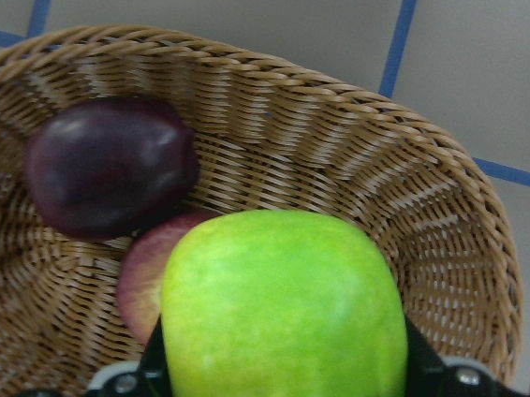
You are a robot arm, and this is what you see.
Q: Would you say the end effector should go up or down, in its camera view, to point directly at the apple near (280, 299)?
A: up
Q: Guess how far the apple near (280, 299) is from the lens. Report lengths in cm. Leave out the unit.
A: 11.7
